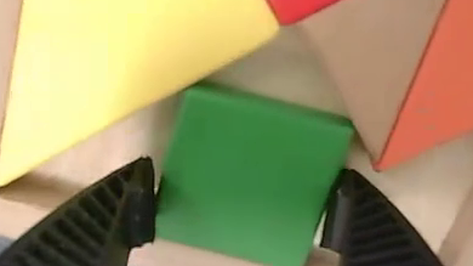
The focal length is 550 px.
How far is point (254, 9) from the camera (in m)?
0.10
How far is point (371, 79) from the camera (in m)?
0.11
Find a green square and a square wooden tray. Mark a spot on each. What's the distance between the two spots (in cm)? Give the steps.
Green square: at (254, 163), depth ≈ 11.4 cm
Square wooden tray: at (469, 193), depth ≈ 11.7 cm
Difference across the image ≈ 4.6 cm
Depth difference = 11.7 - 11.4 = 0.3 cm
Total distance = √(difference across the image² + depth difference²) = √(4.6² + 0.3²) = 4.6 cm
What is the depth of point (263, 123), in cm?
11.1
